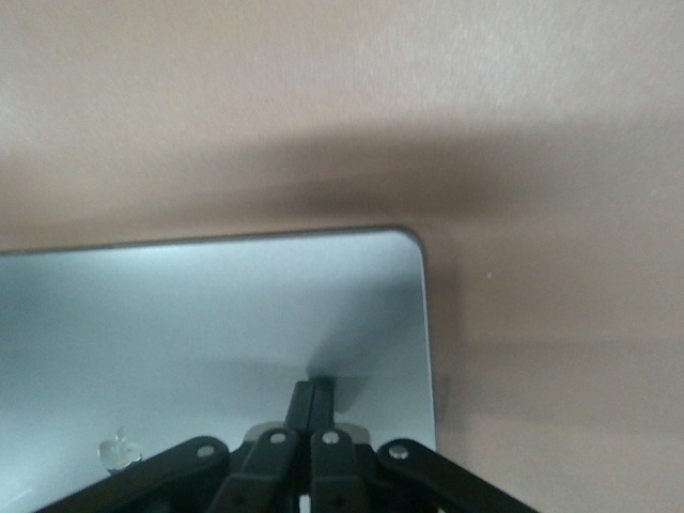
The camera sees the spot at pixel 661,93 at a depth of 0.114 metres.
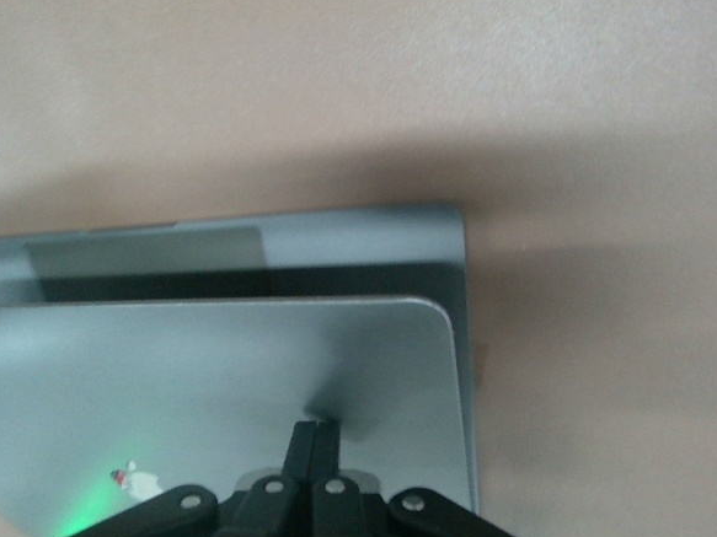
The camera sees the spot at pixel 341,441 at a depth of 0.168 metres.
